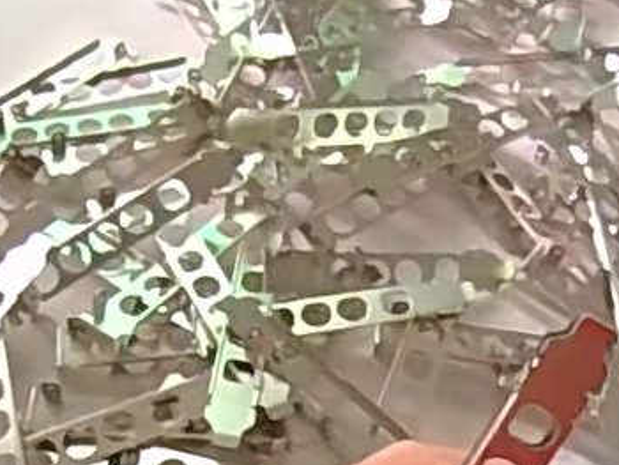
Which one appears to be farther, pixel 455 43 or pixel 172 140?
pixel 455 43

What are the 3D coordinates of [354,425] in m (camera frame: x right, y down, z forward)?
(0.018, 0.076, 0.400)

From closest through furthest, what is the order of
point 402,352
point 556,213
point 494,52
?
point 402,352, point 556,213, point 494,52

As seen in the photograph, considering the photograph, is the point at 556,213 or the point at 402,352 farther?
the point at 556,213

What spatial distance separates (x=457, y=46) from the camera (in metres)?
0.553

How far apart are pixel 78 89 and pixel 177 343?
0.522 feet

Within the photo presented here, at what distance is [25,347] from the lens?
412 millimetres

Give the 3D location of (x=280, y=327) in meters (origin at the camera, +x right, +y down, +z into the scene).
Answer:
(-0.012, 0.039, 0.413)

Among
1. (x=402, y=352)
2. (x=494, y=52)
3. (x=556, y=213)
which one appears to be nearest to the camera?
(x=402, y=352)

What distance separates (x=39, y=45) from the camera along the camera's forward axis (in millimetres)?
577

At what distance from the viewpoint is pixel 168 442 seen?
1.286ft

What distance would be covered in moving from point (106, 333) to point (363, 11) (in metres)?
0.246

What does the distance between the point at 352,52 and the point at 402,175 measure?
3.39 inches

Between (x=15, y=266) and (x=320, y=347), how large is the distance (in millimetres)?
132

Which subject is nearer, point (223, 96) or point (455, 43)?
point (223, 96)

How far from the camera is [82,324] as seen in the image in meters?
0.412

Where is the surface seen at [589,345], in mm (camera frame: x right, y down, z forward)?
(75, 30, 273)

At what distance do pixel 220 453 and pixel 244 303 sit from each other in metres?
0.061

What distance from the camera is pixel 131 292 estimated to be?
0.429 meters

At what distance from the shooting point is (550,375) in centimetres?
27.8

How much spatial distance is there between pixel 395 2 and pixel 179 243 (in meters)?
0.206

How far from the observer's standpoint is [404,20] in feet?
1.831

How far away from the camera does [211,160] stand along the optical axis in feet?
1.460
